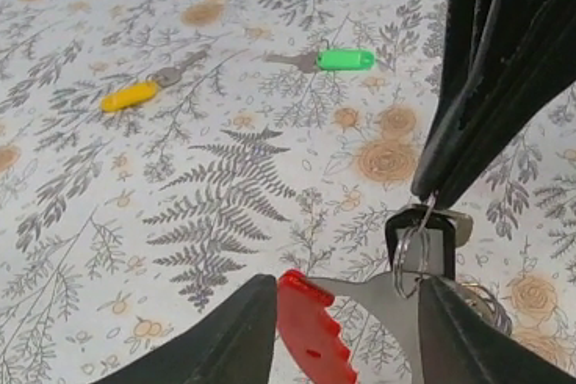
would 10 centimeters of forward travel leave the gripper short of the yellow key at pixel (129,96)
Yes.
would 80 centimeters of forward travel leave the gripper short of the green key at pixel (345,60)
No.
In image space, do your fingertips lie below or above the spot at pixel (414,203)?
Below.
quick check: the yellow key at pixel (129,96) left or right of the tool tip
Left.
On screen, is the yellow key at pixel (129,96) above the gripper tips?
Yes.
